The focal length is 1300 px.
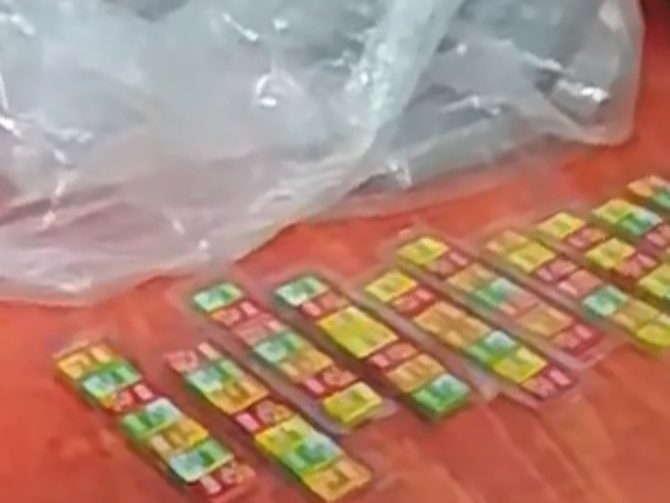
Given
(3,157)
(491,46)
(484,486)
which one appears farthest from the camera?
(491,46)

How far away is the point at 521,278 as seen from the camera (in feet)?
2.226

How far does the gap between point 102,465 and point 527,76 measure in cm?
37.1

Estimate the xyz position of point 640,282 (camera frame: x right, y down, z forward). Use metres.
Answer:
(0.160, 0.016, 0.679)

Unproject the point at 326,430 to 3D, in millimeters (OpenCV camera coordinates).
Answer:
(-4, 80, 578)

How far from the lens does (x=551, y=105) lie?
79.7 cm

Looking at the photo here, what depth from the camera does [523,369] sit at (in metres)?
0.615

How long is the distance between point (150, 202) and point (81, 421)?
16.4cm

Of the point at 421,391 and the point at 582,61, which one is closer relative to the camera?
the point at 421,391

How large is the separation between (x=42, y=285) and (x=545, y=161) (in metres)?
0.316

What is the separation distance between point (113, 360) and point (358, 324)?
12.0 cm

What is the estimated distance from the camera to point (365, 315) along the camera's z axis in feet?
2.111

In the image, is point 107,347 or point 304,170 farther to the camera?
point 304,170

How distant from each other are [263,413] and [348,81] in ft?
0.666

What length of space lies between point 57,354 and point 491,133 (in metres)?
0.304

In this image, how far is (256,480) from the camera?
1.801ft

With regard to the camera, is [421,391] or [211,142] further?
[211,142]

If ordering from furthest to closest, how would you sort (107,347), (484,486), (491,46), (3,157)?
(491,46)
(3,157)
(107,347)
(484,486)

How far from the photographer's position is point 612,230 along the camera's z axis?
72.5 centimetres

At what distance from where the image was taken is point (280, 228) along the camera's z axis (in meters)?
0.705

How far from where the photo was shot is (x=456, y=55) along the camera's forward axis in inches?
29.45

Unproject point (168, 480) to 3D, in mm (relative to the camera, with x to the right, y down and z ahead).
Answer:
(-71, 97, 549)

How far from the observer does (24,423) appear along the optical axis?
57.4 centimetres
